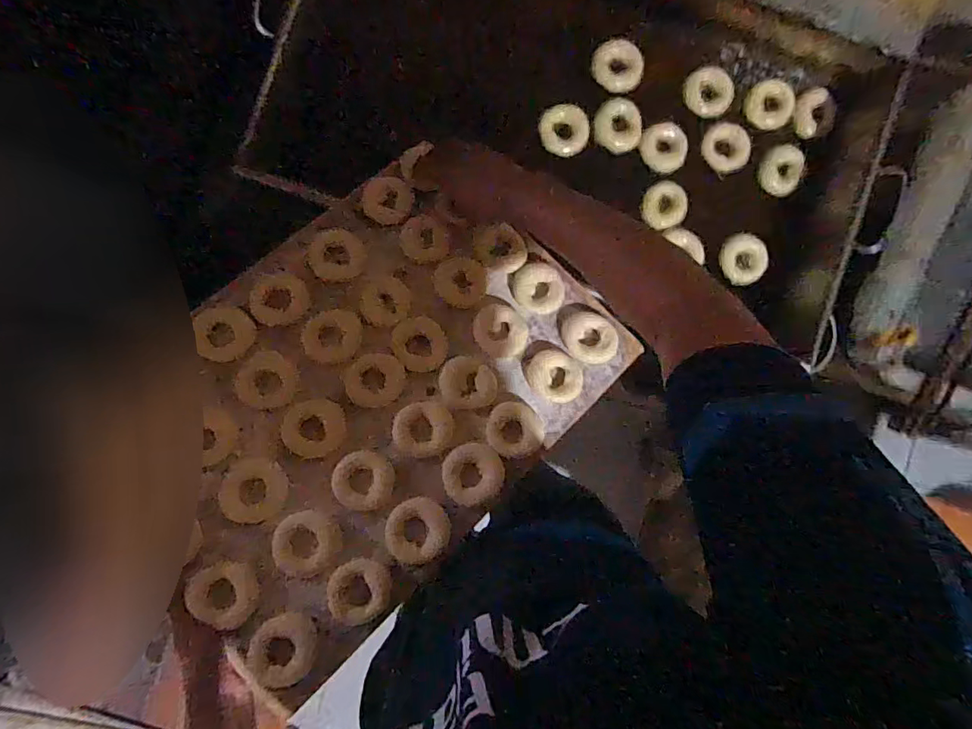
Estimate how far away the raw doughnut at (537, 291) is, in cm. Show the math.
Opposite edges: (509, 287), (565, 287)
Real size ≈ 7.2 cm
Size in the image = 565 - 509 = 56 px
Focal length ≈ 500 px
Distance = focal length * real size / size in the image = 500 * 7.2 / 56 = 64.3 cm
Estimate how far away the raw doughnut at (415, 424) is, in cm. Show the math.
Opposite edges: (391, 429), (454, 429)
Real size ≈ 7.5 cm
Size in the image = 454 - 391 = 63 px
Distance = focal length * real size / size in the image = 500 * 7.5 / 63 = 59.5 cm
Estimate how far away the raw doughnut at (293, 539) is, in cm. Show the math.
Opposite edges: (271, 544), (340, 544)
Real size ≈ 7.8 cm
Size in the image = 340 - 271 = 69 px
Distance = focal length * real size / size in the image = 500 * 7.8 / 69 = 56.5 cm
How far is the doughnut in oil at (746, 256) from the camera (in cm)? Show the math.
Opposite edges: (742, 232), (742, 286)
Real size ≈ 8.5 cm
Size in the image = 286 - 232 = 54 px
Distance = focal length * real size / size in the image = 500 * 8.5 / 54 = 78.7 cm
